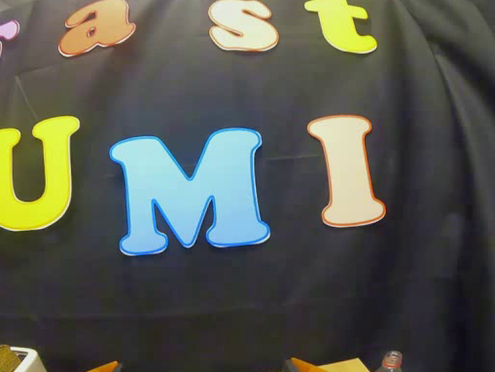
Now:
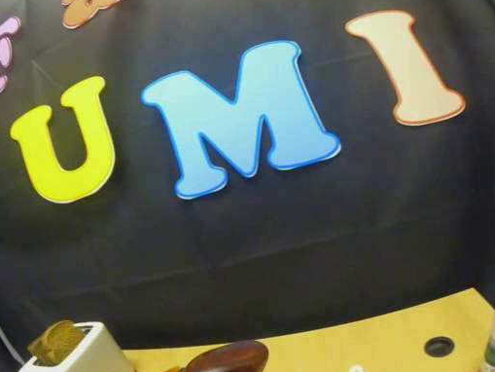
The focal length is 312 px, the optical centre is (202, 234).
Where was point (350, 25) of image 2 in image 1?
[312, 125]
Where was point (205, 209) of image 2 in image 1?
[142, 266]
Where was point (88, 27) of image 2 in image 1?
[80, 60]
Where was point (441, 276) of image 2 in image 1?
[332, 346]
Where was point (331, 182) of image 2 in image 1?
[254, 262]
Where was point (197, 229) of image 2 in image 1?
[131, 281]
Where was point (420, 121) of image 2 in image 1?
[342, 224]
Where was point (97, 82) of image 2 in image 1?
[72, 123]
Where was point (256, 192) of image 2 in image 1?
[189, 260]
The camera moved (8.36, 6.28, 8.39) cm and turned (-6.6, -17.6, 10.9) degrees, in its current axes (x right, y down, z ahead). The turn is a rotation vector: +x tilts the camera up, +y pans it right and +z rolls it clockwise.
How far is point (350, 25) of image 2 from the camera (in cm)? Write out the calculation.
Match in image 1: (312, 125)
Lens distortion: too large to triangulate
Depth by eye ~ 45.3 cm
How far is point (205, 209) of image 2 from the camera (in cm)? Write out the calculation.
Match in image 1: (142, 266)
Lens distortion: too large to triangulate
Depth by eye ~ 64.5 cm
